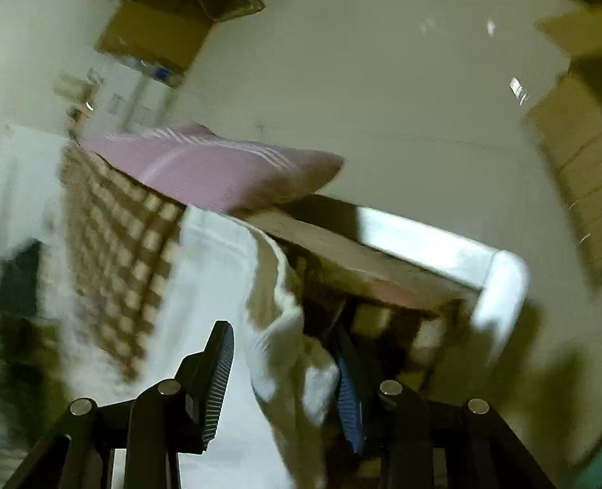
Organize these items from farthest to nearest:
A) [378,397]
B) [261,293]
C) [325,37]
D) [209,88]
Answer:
1. [209,88]
2. [325,37]
3. [261,293]
4. [378,397]

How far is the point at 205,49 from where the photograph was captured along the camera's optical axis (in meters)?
1.385

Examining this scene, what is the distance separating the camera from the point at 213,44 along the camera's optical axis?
4.406 ft

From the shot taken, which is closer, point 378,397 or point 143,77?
point 378,397

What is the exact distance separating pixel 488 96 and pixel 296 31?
775 mm

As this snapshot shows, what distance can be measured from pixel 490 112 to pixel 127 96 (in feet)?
5.468

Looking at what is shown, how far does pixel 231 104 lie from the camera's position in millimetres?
1095

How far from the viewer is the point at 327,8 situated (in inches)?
33.90

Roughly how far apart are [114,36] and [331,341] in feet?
5.919

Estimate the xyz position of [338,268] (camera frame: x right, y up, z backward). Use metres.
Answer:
(0.014, -0.008, -0.108)

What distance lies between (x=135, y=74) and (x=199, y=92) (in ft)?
1.501

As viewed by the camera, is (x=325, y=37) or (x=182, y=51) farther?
(x=182, y=51)

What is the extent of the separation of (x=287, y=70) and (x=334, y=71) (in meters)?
0.217

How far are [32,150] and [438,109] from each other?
6.506ft

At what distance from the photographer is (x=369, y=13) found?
2.423 feet

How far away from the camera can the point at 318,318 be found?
0.357 feet

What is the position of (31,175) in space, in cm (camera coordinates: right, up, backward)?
(-157.2, 42.8, -121.1)

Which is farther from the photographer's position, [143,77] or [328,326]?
[143,77]

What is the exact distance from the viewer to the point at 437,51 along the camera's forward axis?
0.588 meters

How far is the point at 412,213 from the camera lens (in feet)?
1.932

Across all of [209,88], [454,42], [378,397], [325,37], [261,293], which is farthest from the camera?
[209,88]

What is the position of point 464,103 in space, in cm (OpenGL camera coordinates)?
(36.5, 30.9, -54.2)

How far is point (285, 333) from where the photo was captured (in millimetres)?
90
